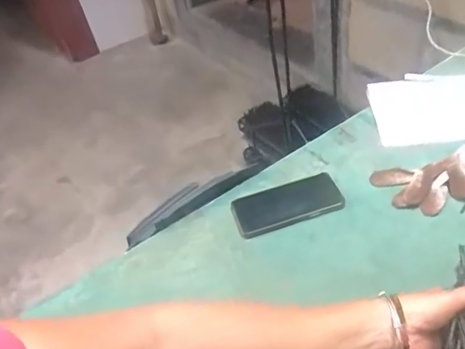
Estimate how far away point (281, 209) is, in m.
0.648
